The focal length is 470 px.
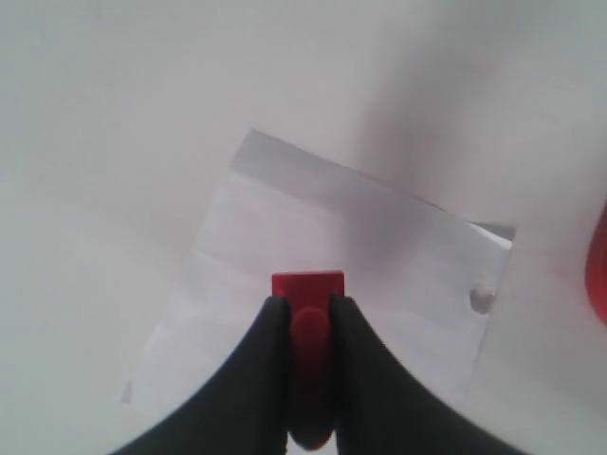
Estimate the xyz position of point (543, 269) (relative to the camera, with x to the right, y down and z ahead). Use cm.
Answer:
(9.0, 2.4, 17.6)

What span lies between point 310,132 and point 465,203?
6.7cm

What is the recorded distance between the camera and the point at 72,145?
0.199m

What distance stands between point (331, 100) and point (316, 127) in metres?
0.013

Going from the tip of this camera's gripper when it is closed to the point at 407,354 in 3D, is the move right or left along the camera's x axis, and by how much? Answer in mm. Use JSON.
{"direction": "right", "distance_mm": 38}

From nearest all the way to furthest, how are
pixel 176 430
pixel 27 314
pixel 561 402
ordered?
1. pixel 176 430
2. pixel 561 402
3. pixel 27 314

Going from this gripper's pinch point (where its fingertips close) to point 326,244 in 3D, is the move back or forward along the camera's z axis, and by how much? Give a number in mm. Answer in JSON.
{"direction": "forward", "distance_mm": 65}

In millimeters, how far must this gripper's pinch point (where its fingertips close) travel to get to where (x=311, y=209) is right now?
74

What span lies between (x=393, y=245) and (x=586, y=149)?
0.082m

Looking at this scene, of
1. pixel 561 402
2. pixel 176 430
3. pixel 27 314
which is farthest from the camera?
pixel 27 314

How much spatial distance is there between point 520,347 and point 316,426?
4.25 inches

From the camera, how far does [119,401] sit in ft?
0.602

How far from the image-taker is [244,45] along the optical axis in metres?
0.199

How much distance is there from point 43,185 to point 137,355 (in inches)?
3.22

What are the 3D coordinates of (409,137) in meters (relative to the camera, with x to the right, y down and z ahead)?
(0.043, -0.027, 0.187)

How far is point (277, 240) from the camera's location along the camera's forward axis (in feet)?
0.611

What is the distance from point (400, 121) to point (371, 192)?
3.1 cm

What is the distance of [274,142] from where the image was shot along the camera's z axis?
0.192 m

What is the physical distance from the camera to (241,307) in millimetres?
184

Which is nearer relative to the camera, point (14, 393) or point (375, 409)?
point (375, 409)

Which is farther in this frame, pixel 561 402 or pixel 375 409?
pixel 561 402

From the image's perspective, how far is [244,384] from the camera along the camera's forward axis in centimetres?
7.7

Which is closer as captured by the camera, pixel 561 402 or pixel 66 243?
pixel 561 402

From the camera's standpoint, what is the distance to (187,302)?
186 mm

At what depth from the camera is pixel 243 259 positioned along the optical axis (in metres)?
0.187

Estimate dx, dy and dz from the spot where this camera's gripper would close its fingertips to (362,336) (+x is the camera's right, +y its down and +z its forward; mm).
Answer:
(10, -6, -27)

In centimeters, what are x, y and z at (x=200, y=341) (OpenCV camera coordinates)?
(-4.0, 5.3, 18.4)
